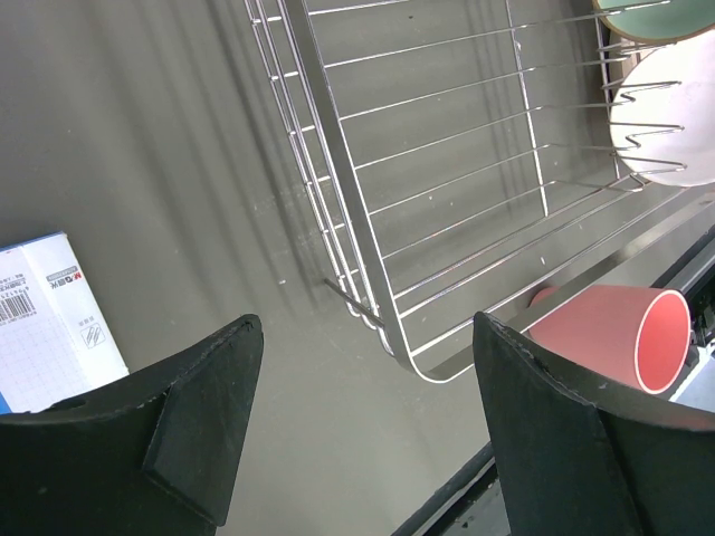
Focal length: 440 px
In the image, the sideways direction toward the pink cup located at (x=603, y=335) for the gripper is right.
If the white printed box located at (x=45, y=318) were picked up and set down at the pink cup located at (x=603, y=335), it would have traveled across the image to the right.
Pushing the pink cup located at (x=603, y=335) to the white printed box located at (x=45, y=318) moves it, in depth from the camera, closer
